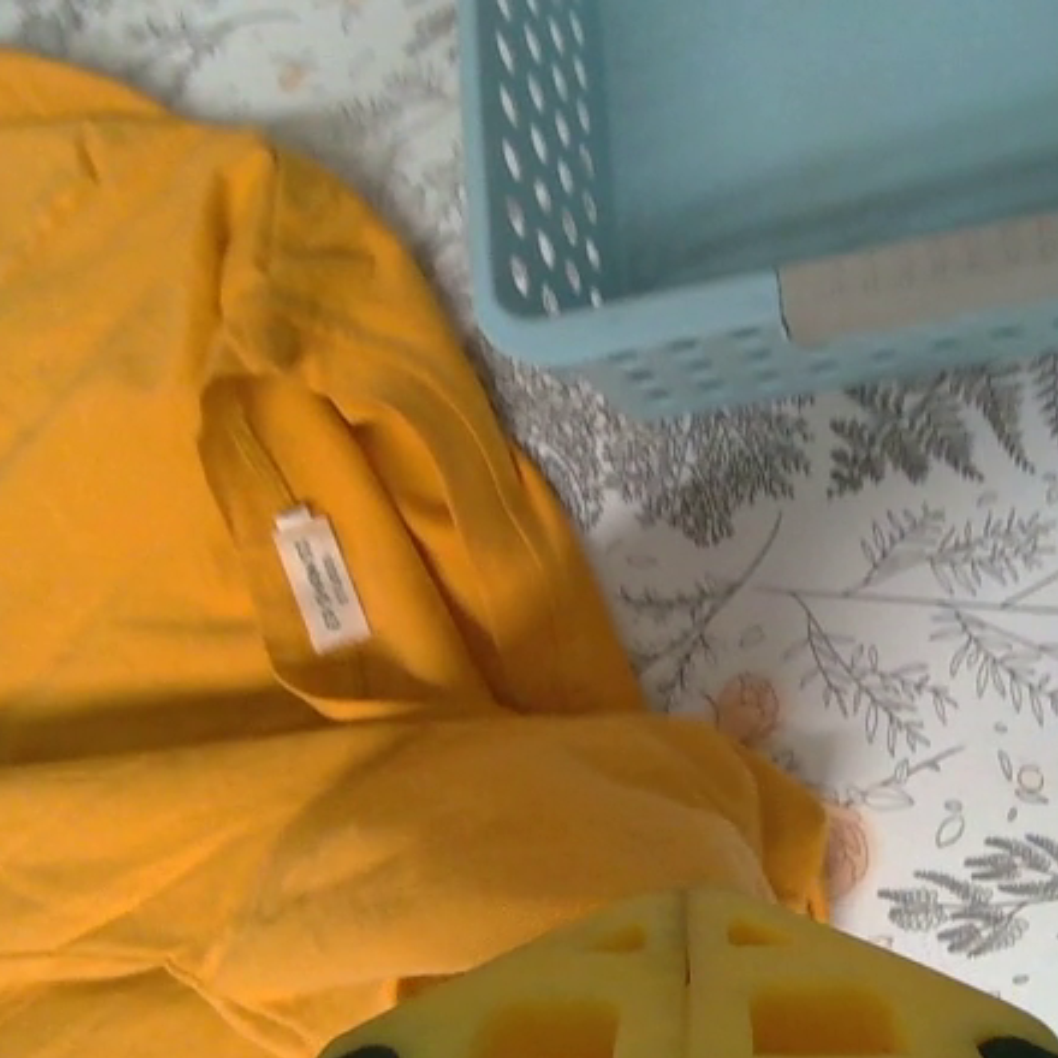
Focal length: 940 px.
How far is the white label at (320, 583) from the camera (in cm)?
28.7
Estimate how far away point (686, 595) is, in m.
0.263
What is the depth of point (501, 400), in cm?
28.9
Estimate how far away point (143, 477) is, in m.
0.296
